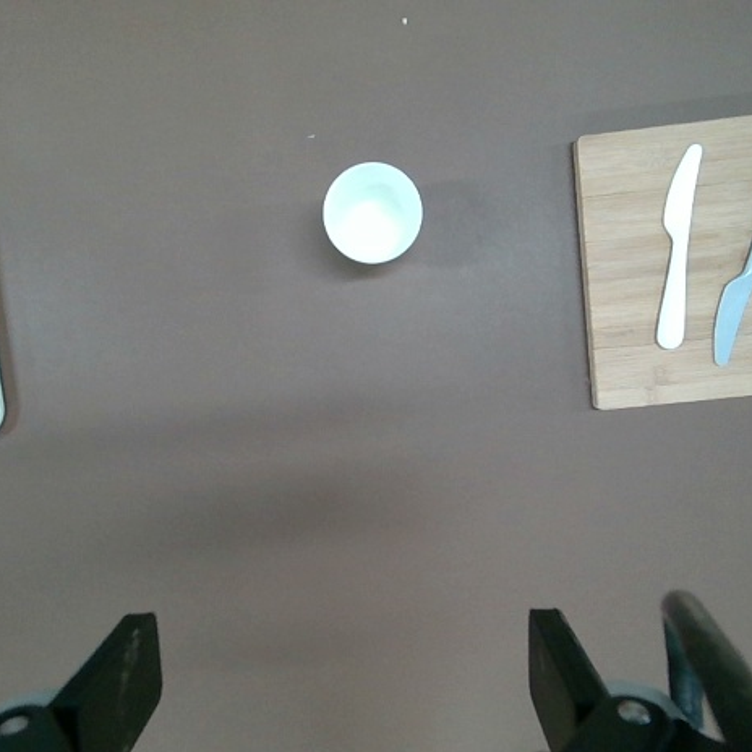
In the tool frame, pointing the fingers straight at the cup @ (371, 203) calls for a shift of 3 millimeters right and 178 millimeters up.
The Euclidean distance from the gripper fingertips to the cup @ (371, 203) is 440 millimeters.
